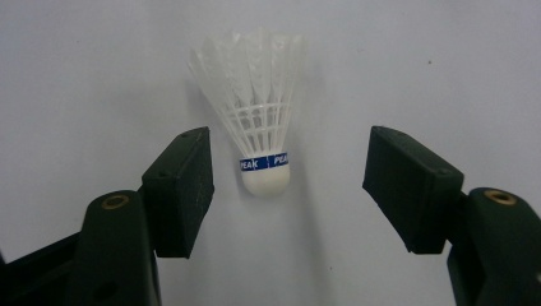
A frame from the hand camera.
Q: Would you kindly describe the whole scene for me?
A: A white shuttlecock with a blue band lies on a plain, pale surface. Two black gripper fingers reach in from the left and right, with the shuttlecock between and slightly beyond them. Nothing else of note is on the surface apart from a few tiny dark specks.
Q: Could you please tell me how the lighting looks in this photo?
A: Dim and soft
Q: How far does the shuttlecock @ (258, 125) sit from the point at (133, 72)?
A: approx 9.8 centimetres
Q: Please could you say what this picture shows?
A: The picture shows a white shuttlecock on a light surface, seen between the open black fingers of a gripper.
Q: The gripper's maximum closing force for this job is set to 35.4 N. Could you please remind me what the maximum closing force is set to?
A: The maximum closing force is set to 35.4 N.
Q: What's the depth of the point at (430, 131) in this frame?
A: 17.6 centimetres, roughly.
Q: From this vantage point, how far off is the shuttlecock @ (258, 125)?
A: 13.8 centimetres or so.
